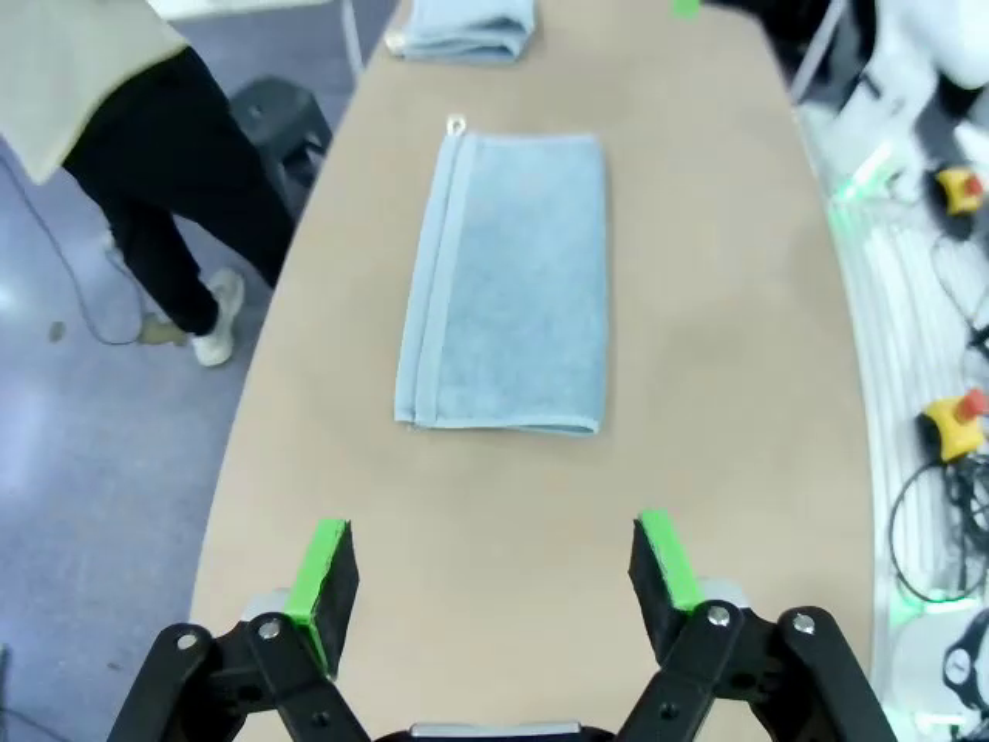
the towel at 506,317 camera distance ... 0.502 m
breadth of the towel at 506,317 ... 0.182 m
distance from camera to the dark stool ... 1.244 m
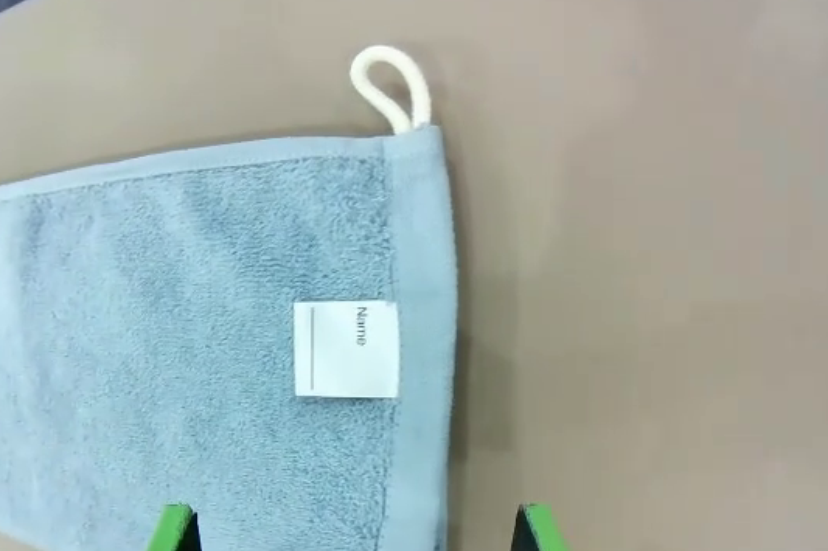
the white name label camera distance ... 0.185 m
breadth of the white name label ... 0.035 m
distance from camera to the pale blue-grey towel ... 0.222 m
